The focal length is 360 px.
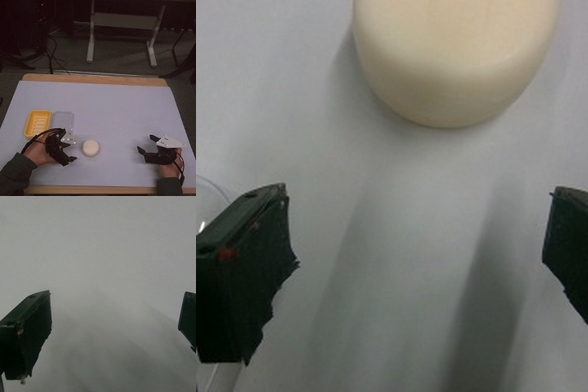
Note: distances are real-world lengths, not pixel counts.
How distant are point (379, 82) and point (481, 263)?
7.0cm

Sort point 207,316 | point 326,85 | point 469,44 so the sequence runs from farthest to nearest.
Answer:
point 326,85 > point 469,44 > point 207,316

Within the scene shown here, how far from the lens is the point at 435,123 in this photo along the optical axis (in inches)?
4.83

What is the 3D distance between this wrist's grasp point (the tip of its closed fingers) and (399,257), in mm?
20

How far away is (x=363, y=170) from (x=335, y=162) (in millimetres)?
11

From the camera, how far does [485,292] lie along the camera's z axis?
0.12m

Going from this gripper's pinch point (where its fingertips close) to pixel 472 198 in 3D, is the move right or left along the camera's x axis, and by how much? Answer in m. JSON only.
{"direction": "right", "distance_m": 0.022}

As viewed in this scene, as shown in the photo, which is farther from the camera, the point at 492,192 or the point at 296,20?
the point at 296,20

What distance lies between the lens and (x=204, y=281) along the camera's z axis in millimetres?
64

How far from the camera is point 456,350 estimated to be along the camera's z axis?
12.0 centimetres

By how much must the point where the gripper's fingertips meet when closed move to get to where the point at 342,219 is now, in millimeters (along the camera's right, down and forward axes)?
(-26, 1, 17)

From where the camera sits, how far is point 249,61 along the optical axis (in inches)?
5.79

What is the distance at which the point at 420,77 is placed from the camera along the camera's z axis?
0.334 ft

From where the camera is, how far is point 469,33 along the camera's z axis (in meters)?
0.10

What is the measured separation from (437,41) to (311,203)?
0.233 feet

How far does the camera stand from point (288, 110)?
14.1 cm

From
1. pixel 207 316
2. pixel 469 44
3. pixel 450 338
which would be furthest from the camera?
pixel 450 338

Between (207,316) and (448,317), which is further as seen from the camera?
(448,317)

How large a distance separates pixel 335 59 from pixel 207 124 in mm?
58

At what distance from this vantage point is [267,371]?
122mm

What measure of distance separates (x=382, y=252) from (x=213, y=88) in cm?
9.8

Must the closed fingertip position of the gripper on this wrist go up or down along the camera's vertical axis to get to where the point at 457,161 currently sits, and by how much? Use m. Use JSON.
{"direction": "up", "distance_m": 0.021}

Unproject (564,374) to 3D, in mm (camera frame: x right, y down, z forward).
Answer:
(56, 59, 116)

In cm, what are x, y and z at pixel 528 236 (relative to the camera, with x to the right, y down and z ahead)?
(4.8, 1.4, 12.6)

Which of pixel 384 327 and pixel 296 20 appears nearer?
pixel 384 327

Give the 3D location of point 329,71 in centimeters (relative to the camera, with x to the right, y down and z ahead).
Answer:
(-2.6, -5.1, 14.4)
